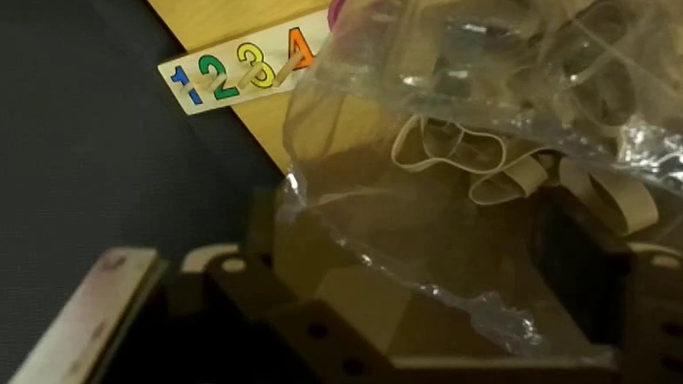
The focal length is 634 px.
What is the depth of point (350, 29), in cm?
17.9
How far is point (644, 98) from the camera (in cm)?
17.0
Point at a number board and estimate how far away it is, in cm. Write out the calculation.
Position in the image: (243, 64)
Opposite edges: (240, 37), (260, 98)
Apparent size = √((260 − 240)² + (98 − 37)²) = 64 px
Actual size ≈ 5.3 cm
Depth = focal length × actual size / apparent size = 634 × 5.3 / 64 = 52.5 cm
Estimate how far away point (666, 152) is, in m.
0.16
